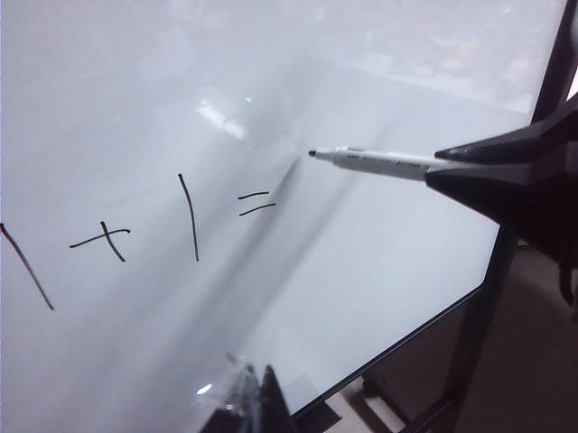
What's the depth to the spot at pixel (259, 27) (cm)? The camera is 24.5 centimeters from the spot at pixel (259, 27).
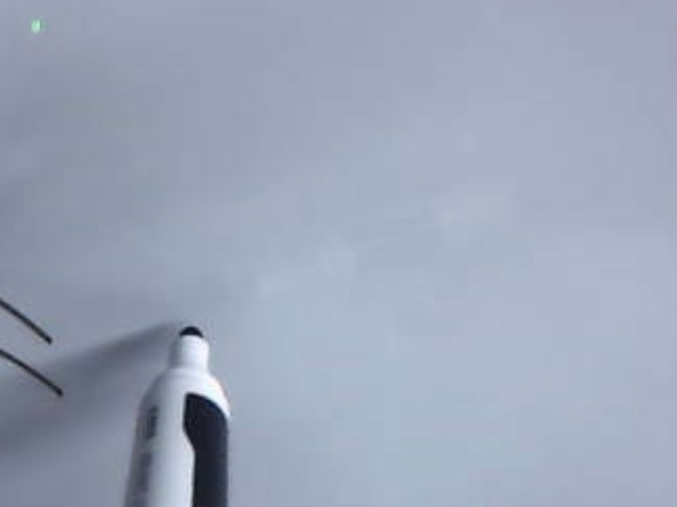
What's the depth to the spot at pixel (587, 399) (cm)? The camera is 16.8 centimeters from the spot at pixel (587, 399).
